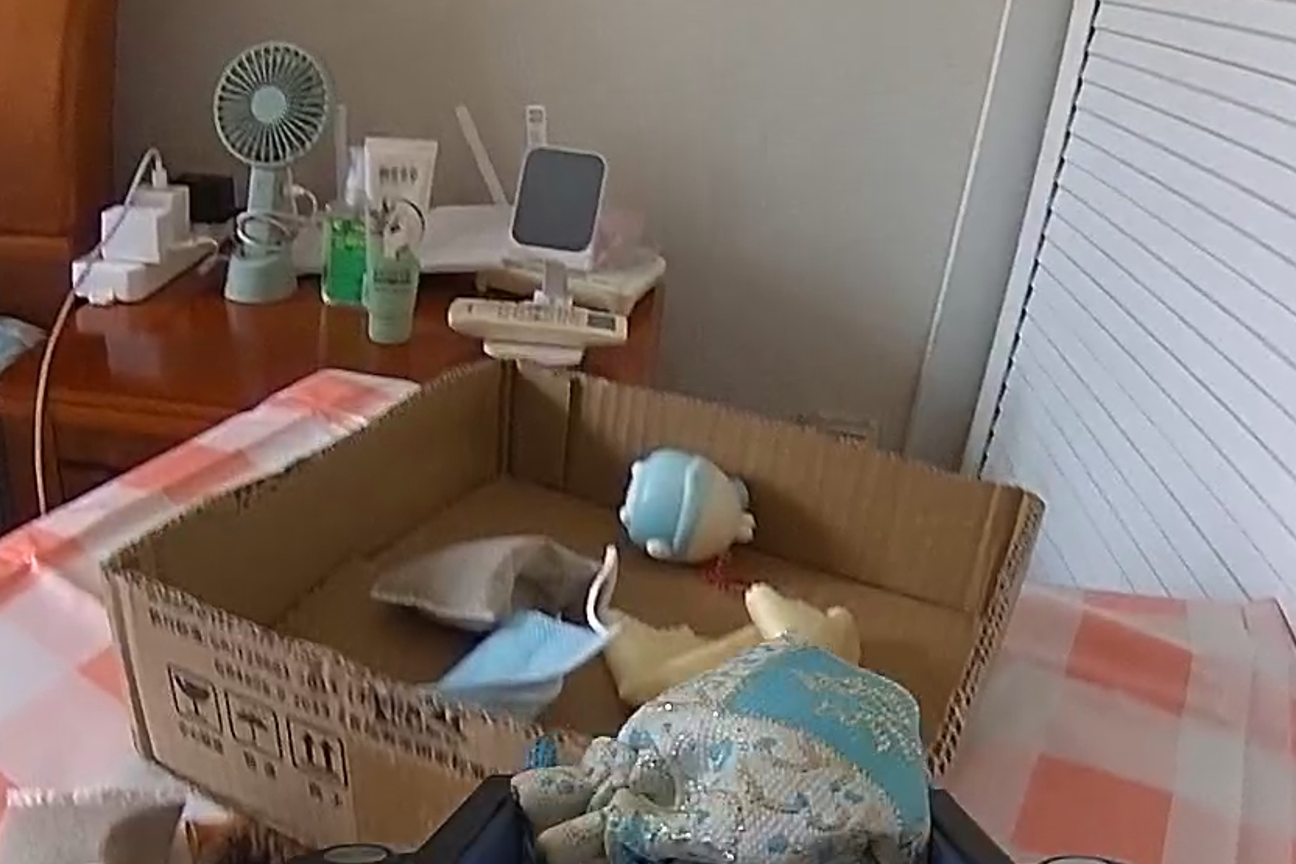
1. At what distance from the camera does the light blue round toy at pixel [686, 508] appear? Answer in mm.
I'd estimate 474 millimeters.
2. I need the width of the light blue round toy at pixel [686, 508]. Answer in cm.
Roughly 5.3 centimeters.
